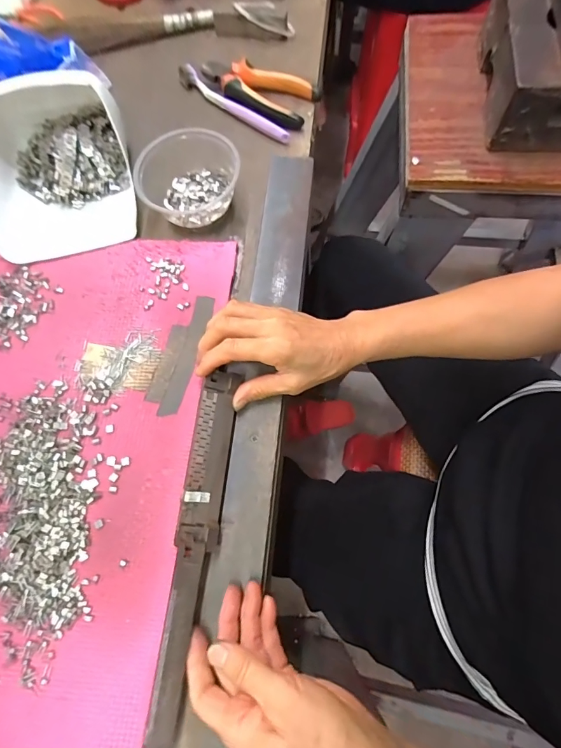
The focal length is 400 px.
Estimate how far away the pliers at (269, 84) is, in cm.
48.3
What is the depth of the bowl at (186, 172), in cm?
42.0
